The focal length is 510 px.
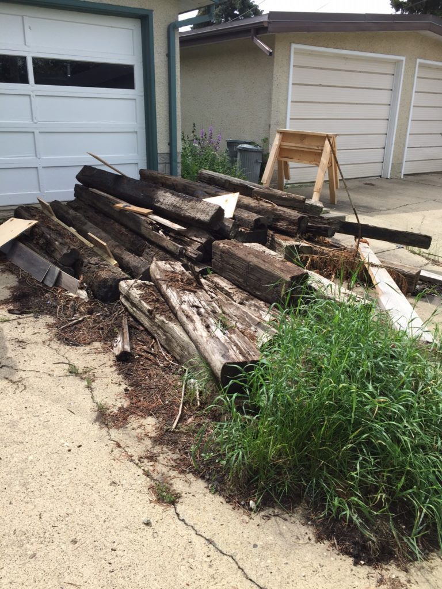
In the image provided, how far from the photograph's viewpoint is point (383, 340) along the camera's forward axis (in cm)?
286

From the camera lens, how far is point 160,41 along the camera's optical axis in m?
7.63

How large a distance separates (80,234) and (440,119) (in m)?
11.3

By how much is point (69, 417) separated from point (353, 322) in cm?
179

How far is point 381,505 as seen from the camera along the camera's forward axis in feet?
8.13

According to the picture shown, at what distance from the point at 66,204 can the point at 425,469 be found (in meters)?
5.45

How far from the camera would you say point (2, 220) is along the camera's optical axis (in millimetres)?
6812

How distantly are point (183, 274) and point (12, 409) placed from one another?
5.65 feet

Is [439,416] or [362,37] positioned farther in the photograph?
[362,37]

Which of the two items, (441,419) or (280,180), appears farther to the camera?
(280,180)

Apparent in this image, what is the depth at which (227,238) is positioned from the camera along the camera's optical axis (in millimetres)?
4906

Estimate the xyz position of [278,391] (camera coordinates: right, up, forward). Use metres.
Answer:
(0.30, -0.51, 2.63)

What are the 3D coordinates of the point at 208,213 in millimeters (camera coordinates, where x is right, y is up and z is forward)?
(-121, 756, 4730)

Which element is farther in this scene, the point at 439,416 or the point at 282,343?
the point at 282,343

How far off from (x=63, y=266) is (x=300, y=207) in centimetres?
263

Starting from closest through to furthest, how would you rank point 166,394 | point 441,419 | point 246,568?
point 246,568, point 441,419, point 166,394

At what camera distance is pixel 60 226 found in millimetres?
5637

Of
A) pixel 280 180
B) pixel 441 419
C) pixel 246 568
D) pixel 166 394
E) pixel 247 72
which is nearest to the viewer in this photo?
pixel 246 568

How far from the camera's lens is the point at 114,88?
761 cm

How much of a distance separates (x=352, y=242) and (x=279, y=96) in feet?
14.4

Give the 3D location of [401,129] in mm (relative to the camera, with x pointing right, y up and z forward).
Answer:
(4322, 3950, 12117)

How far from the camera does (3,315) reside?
441 cm

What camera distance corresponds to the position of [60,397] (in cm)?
327
